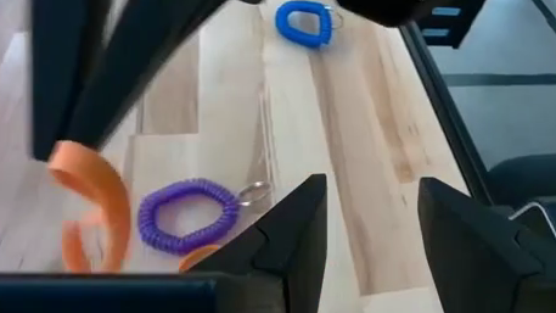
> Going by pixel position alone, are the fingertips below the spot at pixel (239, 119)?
Yes
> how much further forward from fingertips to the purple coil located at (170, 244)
0.084 m
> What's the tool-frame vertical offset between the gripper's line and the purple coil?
Down 0.076 m
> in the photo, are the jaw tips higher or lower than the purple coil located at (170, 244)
Higher
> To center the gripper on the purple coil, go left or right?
Left
